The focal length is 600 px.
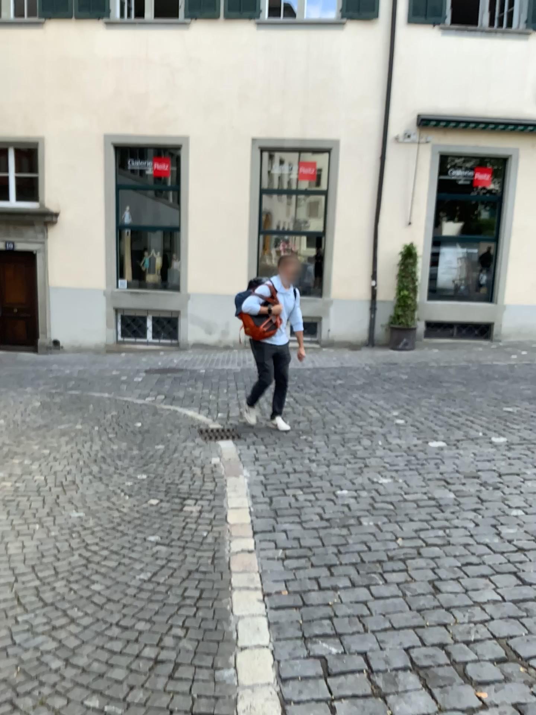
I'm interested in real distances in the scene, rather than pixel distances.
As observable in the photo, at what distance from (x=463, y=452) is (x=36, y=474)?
3.32 m

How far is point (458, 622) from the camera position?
2.49 m

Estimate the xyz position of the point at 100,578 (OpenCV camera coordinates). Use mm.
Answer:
(-814, 1075, 2895)

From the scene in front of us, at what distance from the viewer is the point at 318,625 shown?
2.48 m

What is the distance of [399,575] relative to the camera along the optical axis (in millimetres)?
2900

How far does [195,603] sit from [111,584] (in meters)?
0.45

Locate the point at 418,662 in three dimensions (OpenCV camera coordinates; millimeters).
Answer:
(558, 1142, 2234)

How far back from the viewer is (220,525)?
3580mm

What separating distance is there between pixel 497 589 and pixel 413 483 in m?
1.49

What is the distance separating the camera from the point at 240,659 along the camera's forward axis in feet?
7.45

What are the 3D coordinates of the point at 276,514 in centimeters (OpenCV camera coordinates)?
(5, 99, 375)

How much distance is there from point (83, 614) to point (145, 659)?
0.44 m

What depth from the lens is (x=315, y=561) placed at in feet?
10.1

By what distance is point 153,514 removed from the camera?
3.73 m

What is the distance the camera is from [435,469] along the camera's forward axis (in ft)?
14.8

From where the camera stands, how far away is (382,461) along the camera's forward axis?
15.7 ft
